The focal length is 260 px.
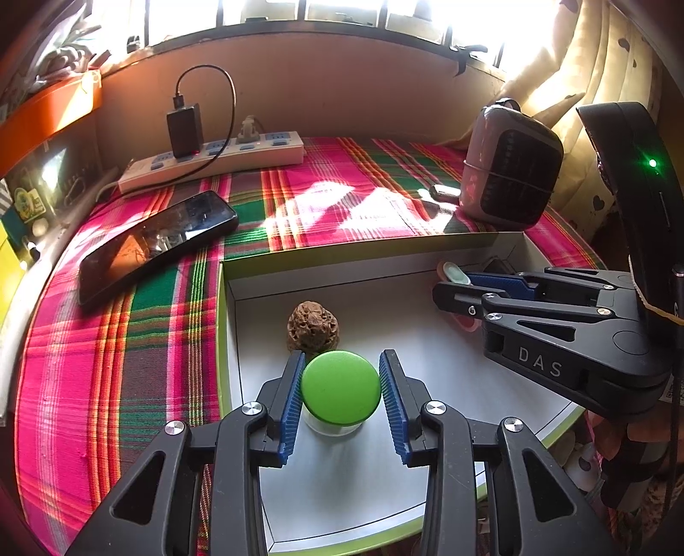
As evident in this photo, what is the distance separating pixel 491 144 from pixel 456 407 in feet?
0.745

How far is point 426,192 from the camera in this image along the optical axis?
0.937 feet

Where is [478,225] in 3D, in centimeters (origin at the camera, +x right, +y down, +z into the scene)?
(14.9, -7.1, 25.3)

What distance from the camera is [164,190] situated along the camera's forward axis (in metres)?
0.255

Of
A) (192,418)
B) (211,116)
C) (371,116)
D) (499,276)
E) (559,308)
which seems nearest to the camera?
(559,308)

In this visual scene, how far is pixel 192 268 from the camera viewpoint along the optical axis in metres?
0.176

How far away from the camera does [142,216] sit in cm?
21.9

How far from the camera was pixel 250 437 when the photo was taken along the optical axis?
6.8 centimetres

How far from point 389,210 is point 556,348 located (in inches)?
8.20

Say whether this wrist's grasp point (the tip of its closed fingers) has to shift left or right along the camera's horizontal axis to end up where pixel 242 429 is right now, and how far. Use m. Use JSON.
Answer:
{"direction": "left", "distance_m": 0.030}

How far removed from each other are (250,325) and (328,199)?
15.3 centimetres

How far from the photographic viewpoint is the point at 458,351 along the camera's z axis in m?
0.151

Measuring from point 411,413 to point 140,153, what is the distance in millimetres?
559

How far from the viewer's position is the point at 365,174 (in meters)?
0.303

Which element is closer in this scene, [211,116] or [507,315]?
[507,315]

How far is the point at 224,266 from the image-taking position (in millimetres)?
137

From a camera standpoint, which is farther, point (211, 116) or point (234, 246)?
point (211, 116)

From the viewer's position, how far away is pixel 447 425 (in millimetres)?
67

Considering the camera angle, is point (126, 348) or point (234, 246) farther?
point (234, 246)

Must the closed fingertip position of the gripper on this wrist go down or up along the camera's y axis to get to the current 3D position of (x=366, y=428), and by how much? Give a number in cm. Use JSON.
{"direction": "down", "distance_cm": 3.4}

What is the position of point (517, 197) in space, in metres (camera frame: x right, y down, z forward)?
(0.186, -0.099, 0.222)

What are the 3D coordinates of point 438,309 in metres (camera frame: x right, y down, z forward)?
(0.066, 0.013, 0.171)

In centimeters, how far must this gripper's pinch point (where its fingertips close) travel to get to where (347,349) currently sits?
1.6

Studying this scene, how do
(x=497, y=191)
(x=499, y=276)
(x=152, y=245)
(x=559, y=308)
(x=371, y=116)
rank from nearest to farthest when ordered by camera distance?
(x=559, y=308), (x=499, y=276), (x=152, y=245), (x=497, y=191), (x=371, y=116)

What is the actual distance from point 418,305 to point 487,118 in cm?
19.5

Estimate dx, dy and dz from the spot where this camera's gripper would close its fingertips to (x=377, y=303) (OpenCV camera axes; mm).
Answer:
(23, -26, 38)

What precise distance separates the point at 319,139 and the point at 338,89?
10.6 centimetres
